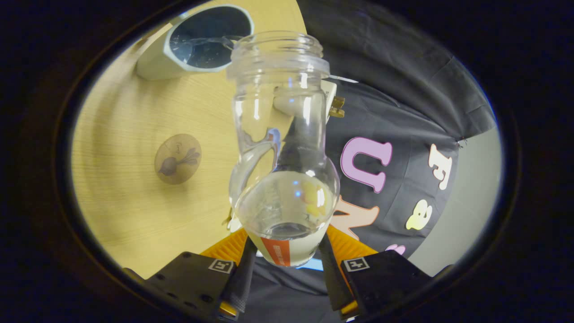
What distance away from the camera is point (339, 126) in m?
0.810

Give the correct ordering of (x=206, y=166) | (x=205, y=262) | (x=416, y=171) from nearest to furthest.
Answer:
(x=205, y=262), (x=206, y=166), (x=416, y=171)

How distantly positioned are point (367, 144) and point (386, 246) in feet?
2.618

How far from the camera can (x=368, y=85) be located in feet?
2.467

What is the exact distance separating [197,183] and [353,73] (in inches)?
40.61

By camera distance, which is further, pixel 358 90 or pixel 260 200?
pixel 358 90

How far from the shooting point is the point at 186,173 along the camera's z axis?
25.0 centimetres

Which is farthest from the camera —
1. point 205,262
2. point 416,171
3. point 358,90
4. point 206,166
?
point 358,90

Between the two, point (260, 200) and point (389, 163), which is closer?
point (260, 200)

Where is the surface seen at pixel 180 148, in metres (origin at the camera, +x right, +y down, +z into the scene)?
(-0.202, -0.039, 0.214)

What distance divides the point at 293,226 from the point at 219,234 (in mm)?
569

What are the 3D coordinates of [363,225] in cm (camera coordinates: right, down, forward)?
(43.6, 40.2, 74.0)

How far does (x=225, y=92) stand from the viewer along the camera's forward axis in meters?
0.249

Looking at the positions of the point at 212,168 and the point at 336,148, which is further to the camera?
the point at 336,148

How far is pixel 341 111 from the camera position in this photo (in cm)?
49.7

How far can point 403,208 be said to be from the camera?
2.322 feet

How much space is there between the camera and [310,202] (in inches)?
2.81

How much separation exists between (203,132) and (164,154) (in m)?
0.100

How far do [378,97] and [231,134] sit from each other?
0.982 meters

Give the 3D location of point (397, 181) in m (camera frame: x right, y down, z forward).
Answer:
(0.662, 0.100, 0.731)

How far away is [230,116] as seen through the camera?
30.6cm

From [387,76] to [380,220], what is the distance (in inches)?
39.28

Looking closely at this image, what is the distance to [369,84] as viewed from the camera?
28.63 inches
